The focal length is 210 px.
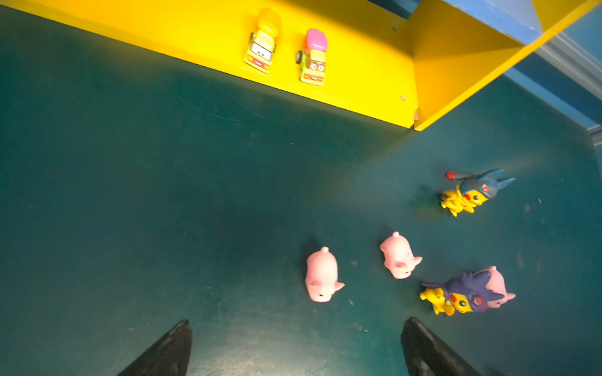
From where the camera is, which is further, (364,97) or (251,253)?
(364,97)

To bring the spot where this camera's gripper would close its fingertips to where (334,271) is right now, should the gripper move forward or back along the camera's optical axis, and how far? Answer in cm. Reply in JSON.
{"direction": "forward", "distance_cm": 10.6}

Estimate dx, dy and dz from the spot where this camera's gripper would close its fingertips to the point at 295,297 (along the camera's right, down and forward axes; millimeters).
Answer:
(-1, 35, 112)

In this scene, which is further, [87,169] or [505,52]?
[505,52]

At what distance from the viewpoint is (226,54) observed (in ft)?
0.766

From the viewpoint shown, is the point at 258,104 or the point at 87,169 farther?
the point at 258,104

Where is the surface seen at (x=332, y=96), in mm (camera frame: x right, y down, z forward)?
(45, -129, 270)

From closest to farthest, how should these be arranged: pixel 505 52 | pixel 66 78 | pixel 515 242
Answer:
pixel 66 78 → pixel 505 52 → pixel 515 242

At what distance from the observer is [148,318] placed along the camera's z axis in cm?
16.8

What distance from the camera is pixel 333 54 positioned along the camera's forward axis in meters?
0.286

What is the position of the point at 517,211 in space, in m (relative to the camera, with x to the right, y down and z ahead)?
(0.372, 0.011, 0.355)

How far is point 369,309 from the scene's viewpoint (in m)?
0.229

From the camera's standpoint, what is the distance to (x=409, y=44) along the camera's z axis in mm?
341

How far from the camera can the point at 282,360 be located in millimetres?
191

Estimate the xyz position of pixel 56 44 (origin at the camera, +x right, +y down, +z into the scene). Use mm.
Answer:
(-218, -137, 193)

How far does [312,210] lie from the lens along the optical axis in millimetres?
235

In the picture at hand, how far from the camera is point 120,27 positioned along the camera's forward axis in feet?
0.669

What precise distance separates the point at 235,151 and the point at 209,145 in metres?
0.026

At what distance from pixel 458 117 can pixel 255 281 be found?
414mm

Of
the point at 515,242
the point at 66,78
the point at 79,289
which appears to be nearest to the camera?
the point at 79,289

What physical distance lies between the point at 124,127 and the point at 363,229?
262 mm

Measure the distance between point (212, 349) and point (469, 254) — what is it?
34.0 centimetres

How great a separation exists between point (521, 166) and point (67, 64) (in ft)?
2.158

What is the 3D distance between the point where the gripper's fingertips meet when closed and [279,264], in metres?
0.116

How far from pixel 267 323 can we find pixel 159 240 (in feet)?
0.387

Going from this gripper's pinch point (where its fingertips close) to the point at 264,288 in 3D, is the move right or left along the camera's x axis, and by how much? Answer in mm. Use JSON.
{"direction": "left", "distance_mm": 31}

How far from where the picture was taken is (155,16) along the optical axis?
21.8 centimetres
